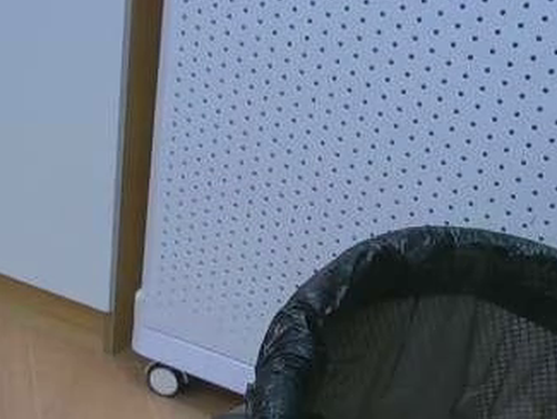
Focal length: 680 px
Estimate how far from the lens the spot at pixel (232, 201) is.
Its depth is about 749 mm.
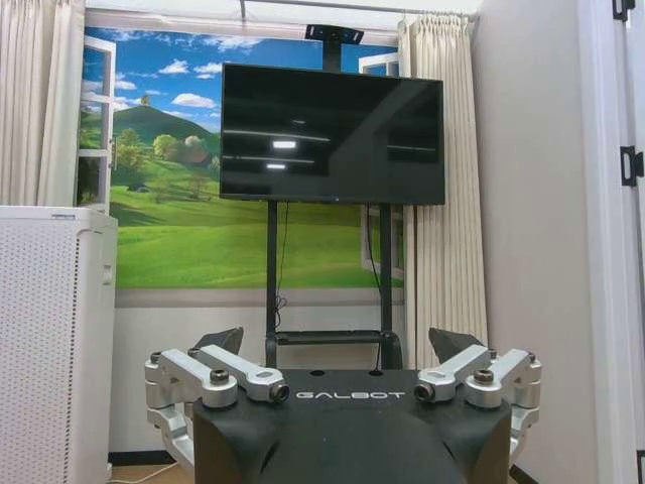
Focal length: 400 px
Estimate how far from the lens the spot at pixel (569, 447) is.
Its depth is about 1353 mm.
